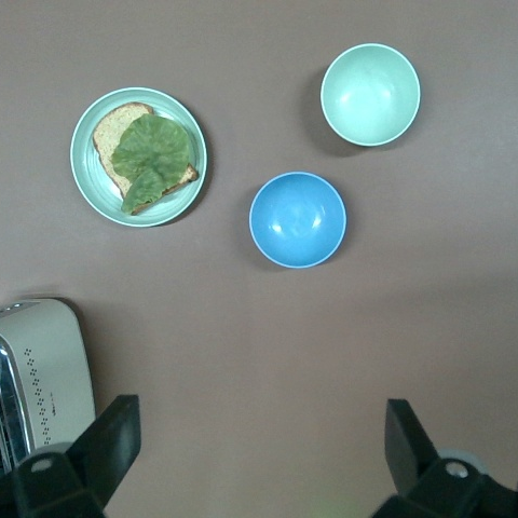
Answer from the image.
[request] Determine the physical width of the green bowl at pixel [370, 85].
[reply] The green bowl at pixel [370, 85] has a width of 13.5 cm.
